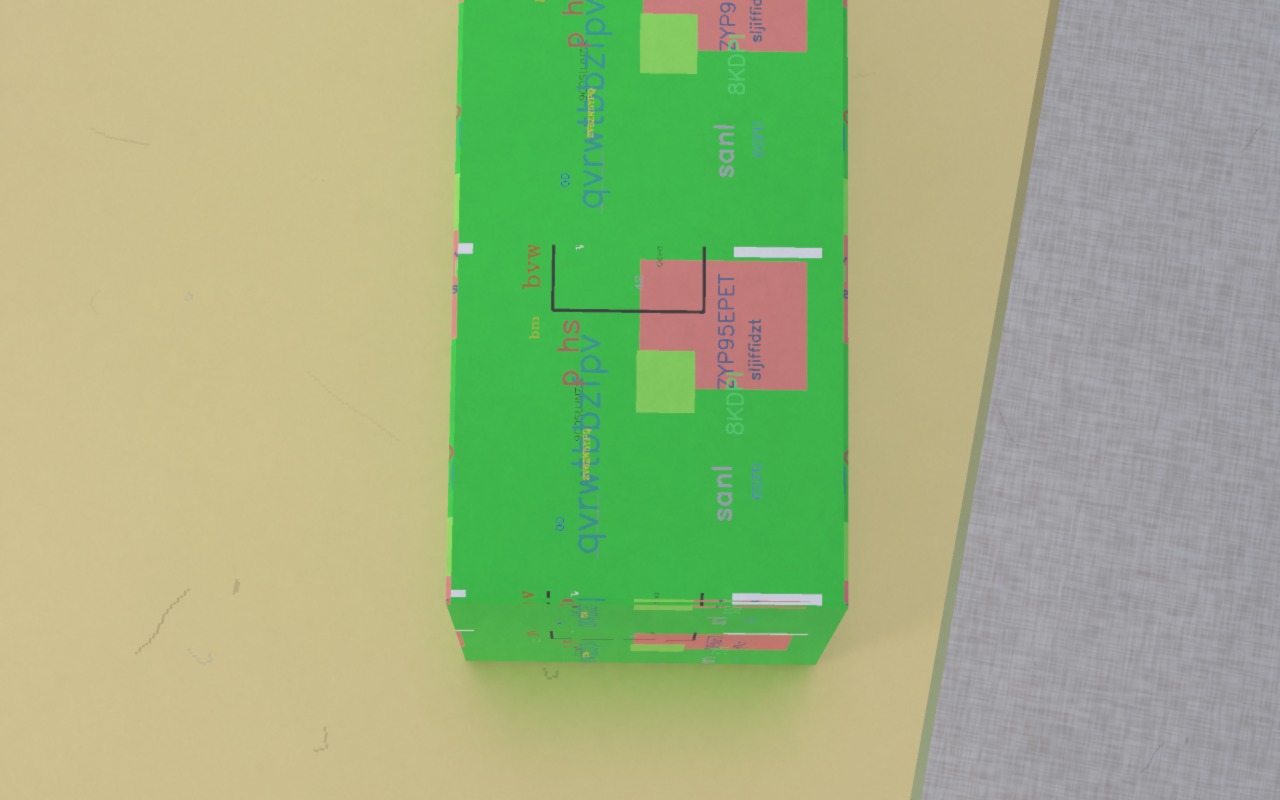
point-to-point distance the surface at x=803, y=503–the surface at x=773, y=103 = 6 cm
point-to-point distance the surface at x=1264, y=363–the surface at x=241, y=266 = 90 cm
point-to-point distance the surface at x=531, y=133–the surface at x=1089, y=655 = 92 cm
the surface at x=241, y=266 distance to camera = 60 cm
distant one of the surface at x=1089, y=655, the surface at x=521, y=393 = the surface at x=1089, y=655
